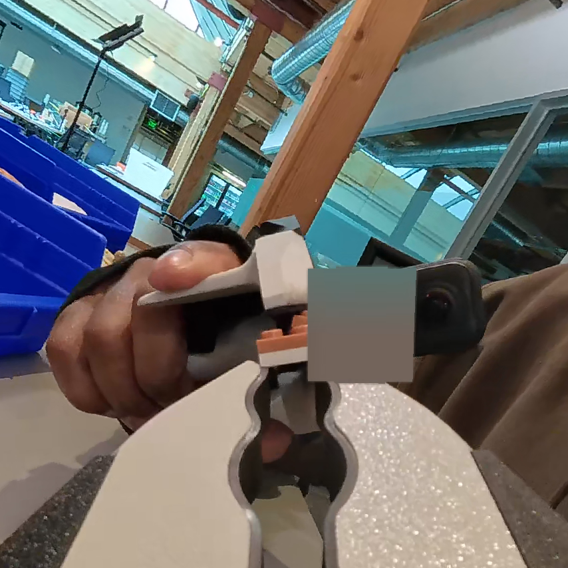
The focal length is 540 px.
How far into the scene is pixel [422, 526], counting from the camera, in inches? Round it. Digits only.
3
Give me the direct distance from pixel [422, 526] to pixel [298, 549]. Answer in inches. Round it. Digits only.
11
What depth does the camera see pixel [298, 549] at, in inches? Round it. Digits only.
13
Report the depth value at pixel [122, 551]. Answer in inches. Round it. Digits only.
3
Give an estimate of the distance between pixel [101, 376] and pixel [227, 257]. Answer in inches. Round it. Digits only.
3
Depth of pixel [227, 257] from the viewer, in inches? Round it. Digits only.
8
what is distance of pixel [473, 154] to the camera
Answer in inches. Round it. Digits only.
168
